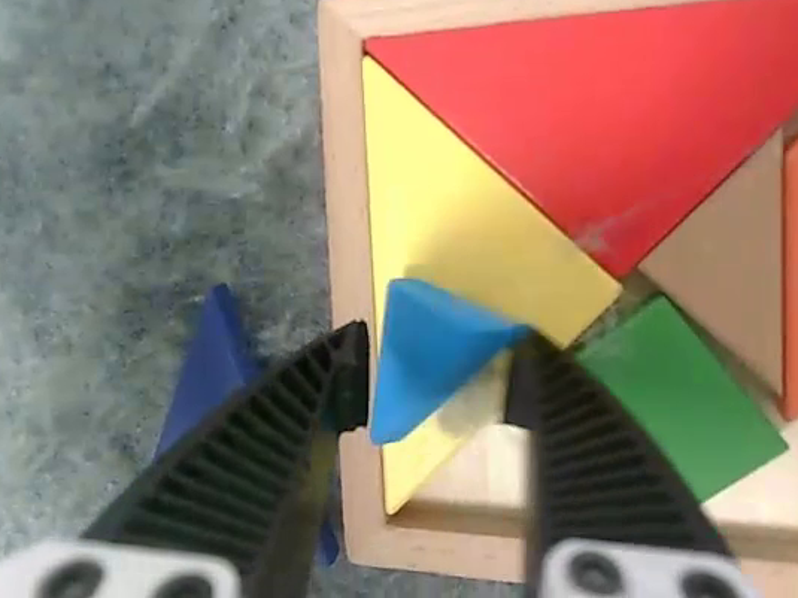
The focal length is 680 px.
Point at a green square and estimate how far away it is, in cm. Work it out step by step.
Pixel: (674, 398)
Edge pixels: (616, 320), (749, 473)
Apparent size = √((749 − 616)² + (473 − 320)²) = 203 px
True size ≈ 3.8 cm
Distance = focal length × true size / apparent size = 680 × 3.8 / 203 = 12.7 cm
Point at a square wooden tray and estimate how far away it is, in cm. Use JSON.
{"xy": [336, 225], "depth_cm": 15.7}
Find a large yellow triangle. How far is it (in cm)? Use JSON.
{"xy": [451, 231], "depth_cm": 14.6}
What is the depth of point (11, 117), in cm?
19.9
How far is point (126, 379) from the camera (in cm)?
19.4
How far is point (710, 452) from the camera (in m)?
0.13
